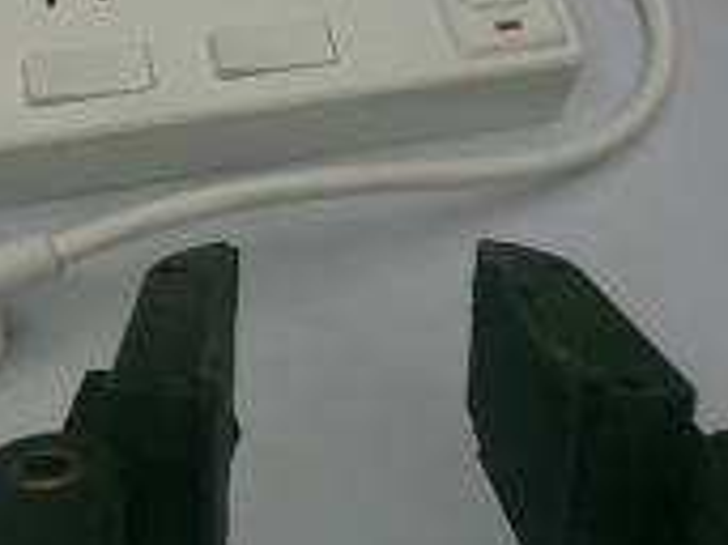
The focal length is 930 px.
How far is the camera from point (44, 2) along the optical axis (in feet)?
0.729

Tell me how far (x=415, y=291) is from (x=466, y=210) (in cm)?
2.7

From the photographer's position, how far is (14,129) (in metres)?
0.204

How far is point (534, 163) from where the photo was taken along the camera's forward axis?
23.5cm

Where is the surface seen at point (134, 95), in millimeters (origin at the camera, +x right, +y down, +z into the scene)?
(-54, -41, 212)

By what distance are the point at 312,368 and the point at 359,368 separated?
11 millimetres

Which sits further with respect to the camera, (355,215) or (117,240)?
(355,215)

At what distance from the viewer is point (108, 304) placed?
0.213 metres

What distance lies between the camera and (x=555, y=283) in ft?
0.315

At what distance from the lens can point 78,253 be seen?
192 mm

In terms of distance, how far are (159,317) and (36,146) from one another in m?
0.134

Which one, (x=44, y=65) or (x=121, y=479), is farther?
(x=44, y=65)

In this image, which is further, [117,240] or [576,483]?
[117,240]

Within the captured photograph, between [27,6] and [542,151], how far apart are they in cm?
13.3

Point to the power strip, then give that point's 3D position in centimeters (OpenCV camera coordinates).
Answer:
[117,10], at (-6.1, -6.5, 22.3)

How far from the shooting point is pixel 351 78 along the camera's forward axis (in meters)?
0.222

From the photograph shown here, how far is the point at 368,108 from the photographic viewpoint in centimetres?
22.7

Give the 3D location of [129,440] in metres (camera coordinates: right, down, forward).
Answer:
(-0.020, 0.014, 0.076)
